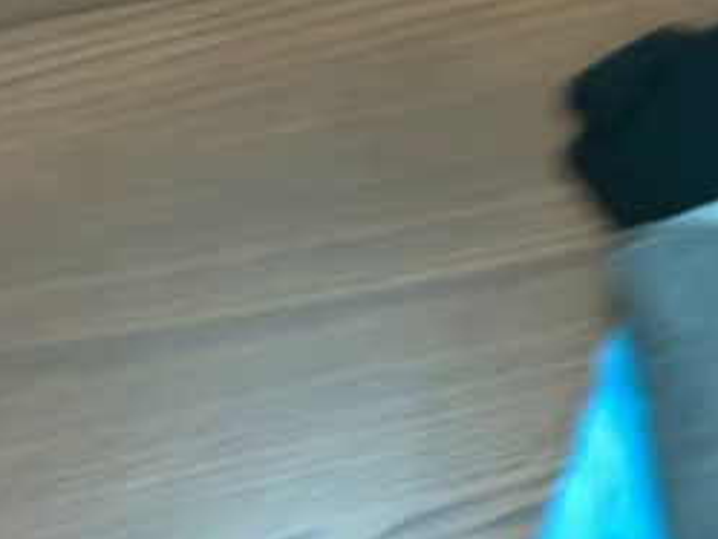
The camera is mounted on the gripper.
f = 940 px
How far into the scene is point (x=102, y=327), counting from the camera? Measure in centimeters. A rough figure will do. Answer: The depth at point (x=102, y=327) is 37 cm.
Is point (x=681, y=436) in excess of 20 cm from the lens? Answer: yes
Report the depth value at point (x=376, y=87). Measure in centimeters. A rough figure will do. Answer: From the viewpoint of this photo, point (x=376, y=87) is 41 cm away.
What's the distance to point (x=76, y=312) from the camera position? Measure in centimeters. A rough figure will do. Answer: The estimated depth of point (x=76, y=312) from the camera is 37 cm.
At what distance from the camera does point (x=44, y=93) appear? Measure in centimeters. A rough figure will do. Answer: Measured from the camera, point (x=44, y=93) is 42 cm away.
